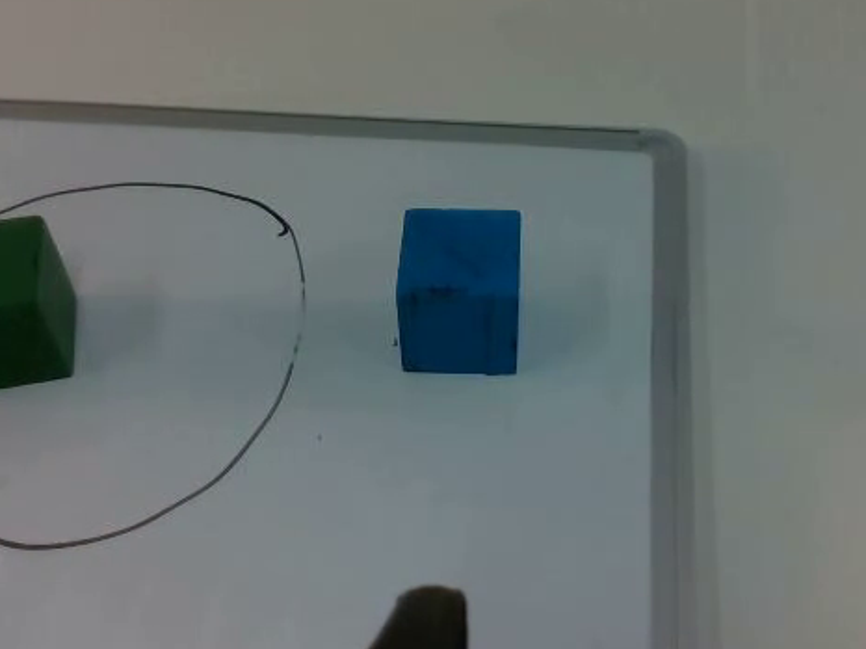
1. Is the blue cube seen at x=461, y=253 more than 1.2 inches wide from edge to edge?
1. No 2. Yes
2
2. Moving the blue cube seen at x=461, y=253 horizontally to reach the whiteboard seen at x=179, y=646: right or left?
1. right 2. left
2
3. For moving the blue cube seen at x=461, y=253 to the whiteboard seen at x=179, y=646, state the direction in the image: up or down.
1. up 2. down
2
